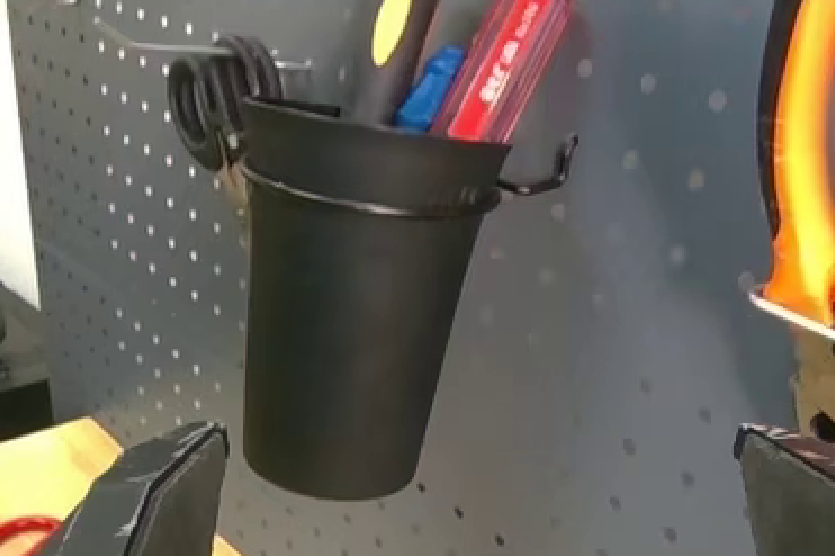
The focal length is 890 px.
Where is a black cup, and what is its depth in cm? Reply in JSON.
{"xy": [365, 219], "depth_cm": 24.6}
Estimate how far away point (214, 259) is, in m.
0.482
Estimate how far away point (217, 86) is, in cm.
37.7
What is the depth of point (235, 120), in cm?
38.1
